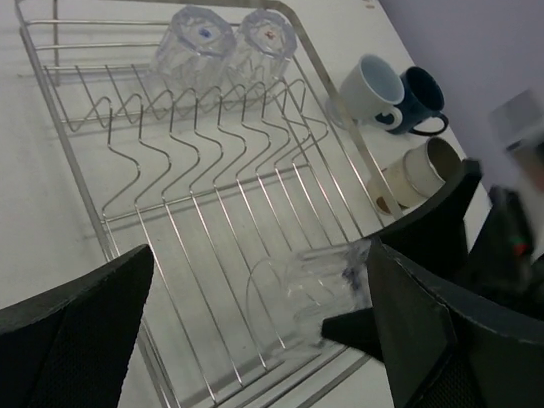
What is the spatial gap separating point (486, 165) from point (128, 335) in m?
0.848

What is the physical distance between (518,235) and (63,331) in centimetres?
20.3

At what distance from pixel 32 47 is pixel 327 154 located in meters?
0.385

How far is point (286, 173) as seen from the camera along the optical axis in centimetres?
52.4

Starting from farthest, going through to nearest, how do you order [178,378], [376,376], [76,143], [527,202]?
[376,376] > [76,143] > [178,378] > [527,202]

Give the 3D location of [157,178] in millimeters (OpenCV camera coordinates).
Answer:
(-125, -28, 430)

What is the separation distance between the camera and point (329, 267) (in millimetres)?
264

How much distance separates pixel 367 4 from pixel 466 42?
22.0 cm

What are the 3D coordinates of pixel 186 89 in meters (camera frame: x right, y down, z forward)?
(-0.094, -0.126, 0.428)

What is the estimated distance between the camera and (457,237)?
0.873ft

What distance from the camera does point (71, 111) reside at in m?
0.410

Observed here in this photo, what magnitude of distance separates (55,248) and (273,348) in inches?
9.39

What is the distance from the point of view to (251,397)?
39.1 centimetres

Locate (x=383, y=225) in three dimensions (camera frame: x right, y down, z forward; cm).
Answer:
(15.8, 3.0, 54.9)

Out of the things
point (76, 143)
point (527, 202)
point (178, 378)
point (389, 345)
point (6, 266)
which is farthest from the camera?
point (76, 143)

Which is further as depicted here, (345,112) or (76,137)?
(345,112)

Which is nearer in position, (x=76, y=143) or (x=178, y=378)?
(x=178, y=378)

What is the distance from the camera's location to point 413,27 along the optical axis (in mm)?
859

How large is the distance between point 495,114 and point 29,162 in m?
0.388

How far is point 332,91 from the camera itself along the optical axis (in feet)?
1.557

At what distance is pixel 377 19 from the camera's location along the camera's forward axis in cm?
81.8

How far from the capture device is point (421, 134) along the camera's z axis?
0.692m
